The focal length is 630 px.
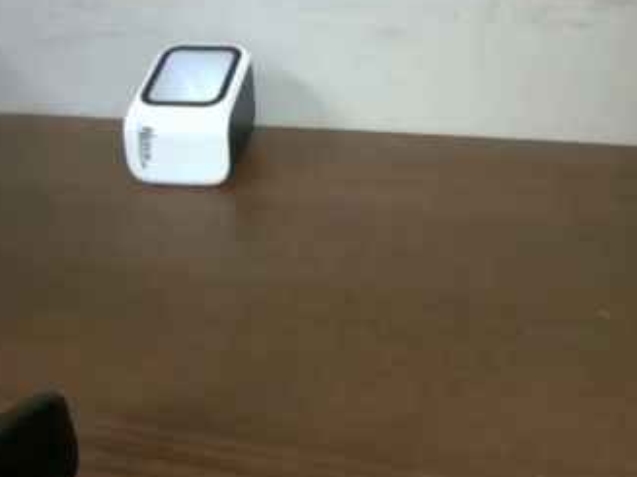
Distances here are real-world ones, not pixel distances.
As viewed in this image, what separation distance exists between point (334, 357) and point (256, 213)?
6.96 inches

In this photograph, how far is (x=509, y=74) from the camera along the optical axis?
0.567m

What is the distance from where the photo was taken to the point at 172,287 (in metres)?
0.426

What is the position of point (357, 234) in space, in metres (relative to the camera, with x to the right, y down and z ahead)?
(0.030, -0.003, 0.468)

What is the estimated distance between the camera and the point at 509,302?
1.273 feet

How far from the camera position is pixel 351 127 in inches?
24.94

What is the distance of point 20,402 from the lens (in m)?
0.349

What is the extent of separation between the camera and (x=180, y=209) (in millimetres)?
515

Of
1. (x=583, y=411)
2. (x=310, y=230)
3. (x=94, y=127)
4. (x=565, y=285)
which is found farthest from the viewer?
(x=94, y=127)

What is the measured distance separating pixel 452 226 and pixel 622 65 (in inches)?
9.33

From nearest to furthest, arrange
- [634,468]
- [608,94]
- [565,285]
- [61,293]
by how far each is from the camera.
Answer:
[634,468] → [565,285] → [61,293] → [608,94]

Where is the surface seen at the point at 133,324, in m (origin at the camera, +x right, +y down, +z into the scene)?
(-0.109, 0.051, 0.397)

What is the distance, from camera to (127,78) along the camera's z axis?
2.179 ft

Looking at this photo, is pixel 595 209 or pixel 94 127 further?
pixel 94 127

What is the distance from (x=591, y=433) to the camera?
300 mm

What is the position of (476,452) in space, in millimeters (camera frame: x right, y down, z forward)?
(75, 101, 297)

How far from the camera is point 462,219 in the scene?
47.6 cm

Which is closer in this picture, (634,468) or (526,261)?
(634,468)

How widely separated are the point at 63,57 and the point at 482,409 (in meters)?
0.563

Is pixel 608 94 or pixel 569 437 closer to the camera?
pixel 569 437

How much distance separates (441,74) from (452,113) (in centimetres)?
4.1

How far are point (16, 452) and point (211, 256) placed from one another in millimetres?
368

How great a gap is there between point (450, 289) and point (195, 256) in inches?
7.05
